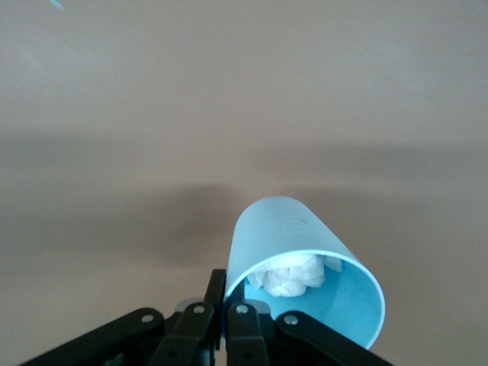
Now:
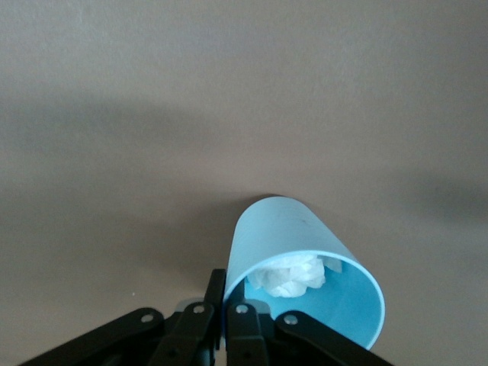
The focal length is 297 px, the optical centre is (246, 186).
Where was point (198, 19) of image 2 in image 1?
[364, 146]
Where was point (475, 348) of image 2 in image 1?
out of view
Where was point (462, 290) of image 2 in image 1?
out of view
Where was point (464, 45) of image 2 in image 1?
out of view
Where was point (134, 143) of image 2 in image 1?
[330, 222]
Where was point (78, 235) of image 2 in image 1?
hidden
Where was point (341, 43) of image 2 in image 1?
[445, 141]
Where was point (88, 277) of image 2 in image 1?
hidden
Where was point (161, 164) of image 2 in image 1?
[346, 230]
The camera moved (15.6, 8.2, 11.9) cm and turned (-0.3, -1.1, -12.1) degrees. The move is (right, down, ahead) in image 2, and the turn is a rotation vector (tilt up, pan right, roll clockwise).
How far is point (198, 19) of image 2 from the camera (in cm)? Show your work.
Same point in image 1: (364, 146)
Lens distortion: small
Without the rotation = (364, 146) rotated by (0.3, 1.1, 12.1) degrees = (377, 171)
Parallax in x = 377 - 198 = 179 px
Pixels from centre = 377 - 246 = 131 px
Depth = (focal length · move right - pixels from centre · move ahead) / parallax = (297 · 15.6 - 131 · 11.9) / 179 = (4633.2 - 1558.9) / 179 = 3074.3 / 179 = 17.2 cm
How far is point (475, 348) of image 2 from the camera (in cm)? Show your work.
Same point in image 1: out of view, so can't triangulate
Depth by eye ≈ 23.5 cm
